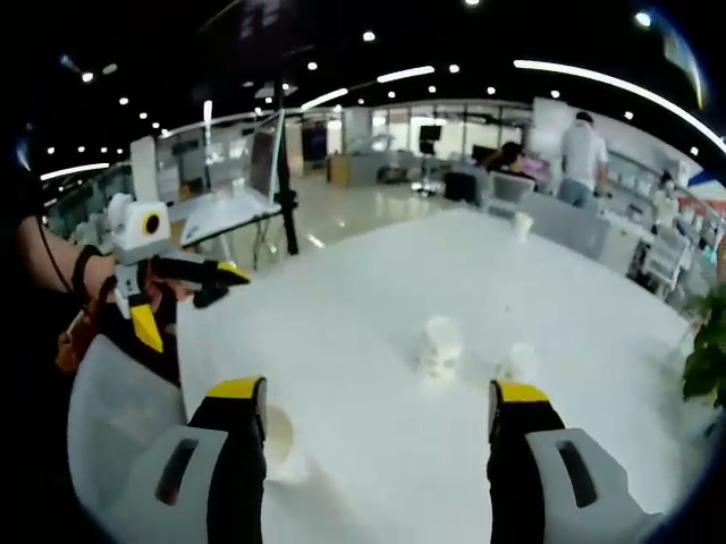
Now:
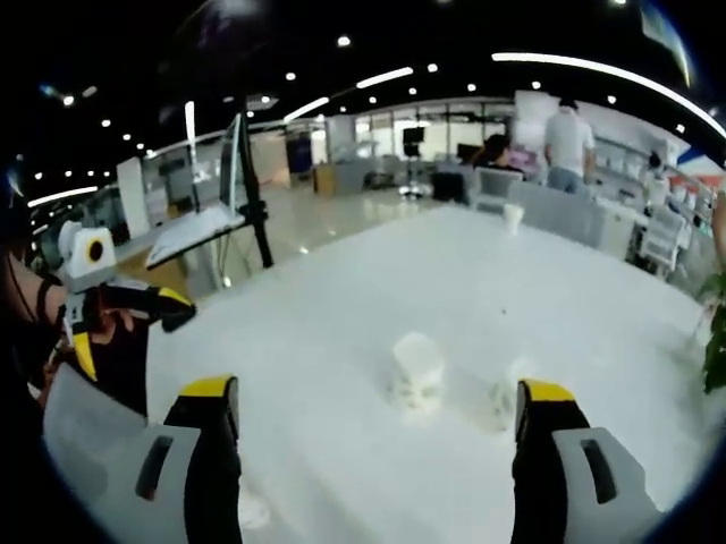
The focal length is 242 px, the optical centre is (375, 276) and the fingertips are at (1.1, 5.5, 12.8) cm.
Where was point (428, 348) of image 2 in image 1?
[449, 329]
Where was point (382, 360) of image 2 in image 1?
[407, 341]
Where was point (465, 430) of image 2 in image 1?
[474, 398]
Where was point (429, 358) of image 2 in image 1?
[450, 337]
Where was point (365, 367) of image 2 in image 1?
[391, 346]
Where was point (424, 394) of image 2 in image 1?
[446, 365]
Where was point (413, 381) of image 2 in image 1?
[439, 353]
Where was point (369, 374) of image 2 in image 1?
[394, 351]
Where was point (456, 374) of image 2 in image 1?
[467, 355]
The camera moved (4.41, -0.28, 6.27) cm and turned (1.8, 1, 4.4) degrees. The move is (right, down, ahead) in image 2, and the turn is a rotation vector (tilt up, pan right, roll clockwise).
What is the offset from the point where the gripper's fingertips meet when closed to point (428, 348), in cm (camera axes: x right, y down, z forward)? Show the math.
Same point in image 1: (449, 329)
Lens distortion: too large to triangulate
Depth by eye ≈ 22.9 cm
Right of the camera ≈ 5.3 cm
Down from the camera ≈ 7.2 cm
Offset = (right, down, depth) − fingertips = (5.3, 7.2, 22.9) − (1.1, 5.5, 12.8) = (4.2, 1.7, 10.1) cm
Between the fingers? no
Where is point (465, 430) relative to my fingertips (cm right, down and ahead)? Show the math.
Same point in image 1: (474, 398)
Lens distortion: too large to triangulate
Depth by eye ≈ 21.1 cm
Right of the camera ≈ 9.8 cm
Down from the camera ≈ 16.8 cm
Offset = (right, down, depth) − fingertips = (9.8, 16.8, 21.1) − (1.1, 5.5, 12.8) = (8.7, 11.3, 8.3) cm
Between the fingers? no
